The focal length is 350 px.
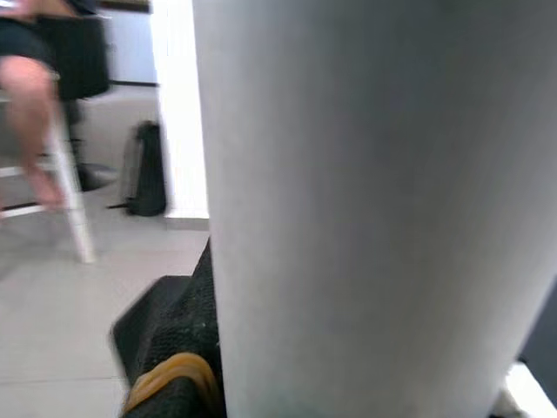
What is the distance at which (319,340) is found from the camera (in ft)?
0.182

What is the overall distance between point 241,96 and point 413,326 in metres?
0.042

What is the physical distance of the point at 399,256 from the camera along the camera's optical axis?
0.047 m

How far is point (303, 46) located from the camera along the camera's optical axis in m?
0.041

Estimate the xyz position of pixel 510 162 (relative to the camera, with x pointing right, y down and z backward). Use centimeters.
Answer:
(2.8, -0.5, -4.2)

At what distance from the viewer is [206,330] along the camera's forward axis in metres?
0.068

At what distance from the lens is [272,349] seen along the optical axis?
5.9 cm

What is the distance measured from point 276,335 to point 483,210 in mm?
36

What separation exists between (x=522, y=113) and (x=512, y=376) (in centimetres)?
5.6

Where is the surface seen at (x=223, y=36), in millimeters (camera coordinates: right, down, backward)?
(-8, -23, -48)

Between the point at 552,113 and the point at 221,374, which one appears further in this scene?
the point at 221,374

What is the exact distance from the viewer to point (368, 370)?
5.6 cm

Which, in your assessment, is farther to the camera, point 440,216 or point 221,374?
point 221,374

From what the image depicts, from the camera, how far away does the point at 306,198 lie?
0.153 feet

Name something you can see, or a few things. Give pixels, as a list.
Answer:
- yellow-orange band (175, 370)

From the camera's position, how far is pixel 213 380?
67 millimetres
